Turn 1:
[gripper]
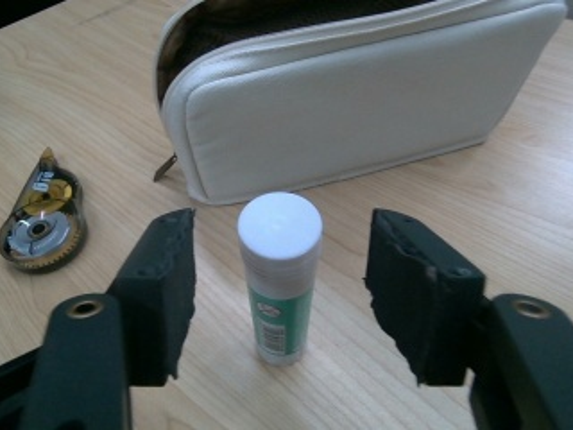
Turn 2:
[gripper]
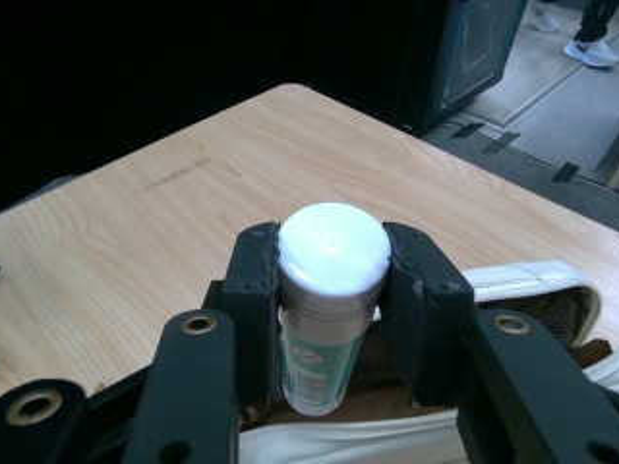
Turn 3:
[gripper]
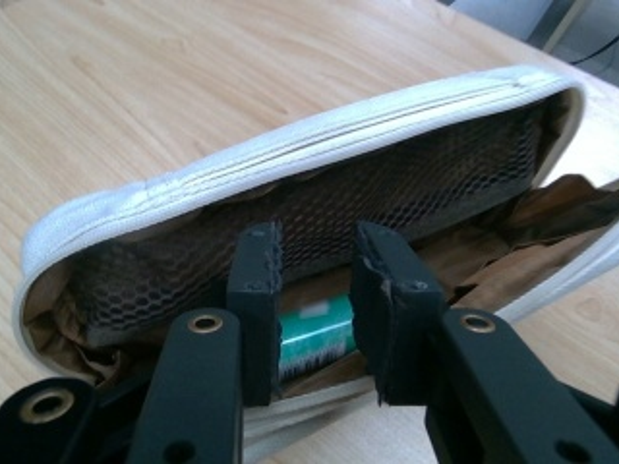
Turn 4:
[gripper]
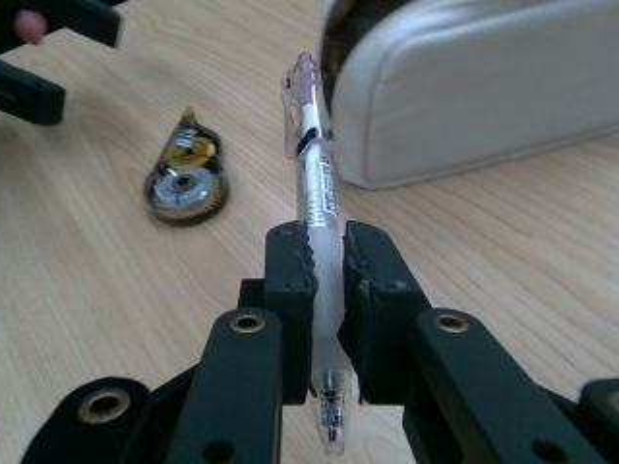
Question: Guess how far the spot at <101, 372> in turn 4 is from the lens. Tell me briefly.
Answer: Its depth is about 0.188 m.

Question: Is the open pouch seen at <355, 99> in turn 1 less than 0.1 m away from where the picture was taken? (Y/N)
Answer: N

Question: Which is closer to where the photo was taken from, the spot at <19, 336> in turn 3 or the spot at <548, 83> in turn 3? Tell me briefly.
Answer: Closer: the spot at <19, 336> in turn 3

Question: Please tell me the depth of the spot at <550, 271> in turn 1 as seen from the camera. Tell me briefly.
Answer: The depth is 0.218 m.

